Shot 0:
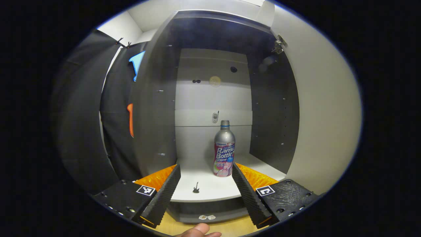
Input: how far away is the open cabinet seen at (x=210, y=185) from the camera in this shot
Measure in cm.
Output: about 22.0 centimetres
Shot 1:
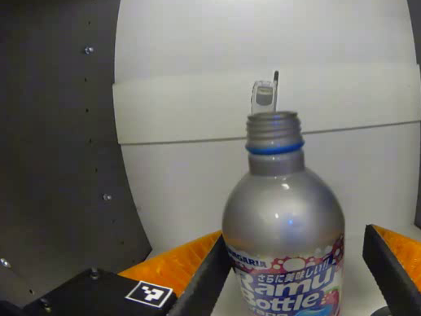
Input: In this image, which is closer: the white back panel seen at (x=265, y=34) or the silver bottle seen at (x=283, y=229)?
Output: the silver bottle
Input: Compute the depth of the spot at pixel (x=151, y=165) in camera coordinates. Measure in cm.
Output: about 25.5 centimetres
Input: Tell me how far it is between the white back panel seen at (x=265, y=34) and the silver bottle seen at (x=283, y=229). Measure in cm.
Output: about 19.5 centimetres
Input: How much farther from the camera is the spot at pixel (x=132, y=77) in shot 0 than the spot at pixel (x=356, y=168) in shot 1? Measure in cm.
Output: 30.8 centimetres
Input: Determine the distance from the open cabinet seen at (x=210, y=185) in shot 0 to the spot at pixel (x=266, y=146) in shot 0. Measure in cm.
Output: about 25.1 centimetres
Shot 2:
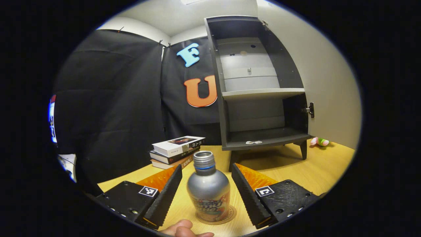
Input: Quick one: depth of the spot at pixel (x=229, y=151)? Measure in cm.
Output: about 58.7 centimetres
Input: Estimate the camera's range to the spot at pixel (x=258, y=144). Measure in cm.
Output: about 30.9 centimetres
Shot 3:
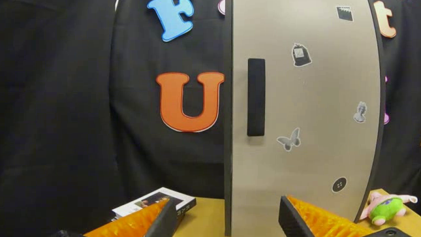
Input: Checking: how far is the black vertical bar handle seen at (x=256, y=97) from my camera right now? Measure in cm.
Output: about 37.9 centimetres
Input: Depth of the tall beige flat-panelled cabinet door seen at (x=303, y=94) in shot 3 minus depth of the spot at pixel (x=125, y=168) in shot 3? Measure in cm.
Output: about -57.3 centimetres
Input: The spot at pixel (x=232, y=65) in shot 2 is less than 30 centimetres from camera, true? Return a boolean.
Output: false
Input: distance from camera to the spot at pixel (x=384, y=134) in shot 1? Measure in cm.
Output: about 20.9 centimetres
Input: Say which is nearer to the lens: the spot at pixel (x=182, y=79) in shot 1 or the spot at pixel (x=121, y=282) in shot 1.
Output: the spot at pixel (x=121, y=282) in shot 1
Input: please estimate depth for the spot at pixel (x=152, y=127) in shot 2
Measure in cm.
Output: about 77.5 centimetres
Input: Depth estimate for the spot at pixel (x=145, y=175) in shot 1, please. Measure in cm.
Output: about 25.8 centimetres
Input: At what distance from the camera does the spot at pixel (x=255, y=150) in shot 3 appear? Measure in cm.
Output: about 39.4 centimetres
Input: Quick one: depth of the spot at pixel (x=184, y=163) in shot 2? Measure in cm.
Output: about 42.3 centimetres
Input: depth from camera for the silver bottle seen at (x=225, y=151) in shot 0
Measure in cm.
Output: about 25.7 centimetres
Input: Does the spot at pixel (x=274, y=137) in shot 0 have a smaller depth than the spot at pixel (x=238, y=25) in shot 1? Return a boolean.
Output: false
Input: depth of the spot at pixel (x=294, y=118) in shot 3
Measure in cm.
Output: about 37.9 centimetres
